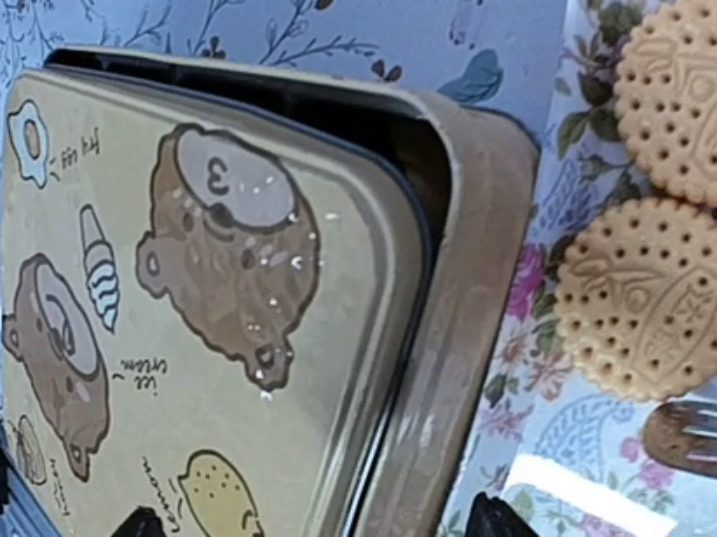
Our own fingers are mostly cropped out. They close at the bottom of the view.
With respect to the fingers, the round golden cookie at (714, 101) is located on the right.
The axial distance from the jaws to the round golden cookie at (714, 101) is 4.6 centimeters.
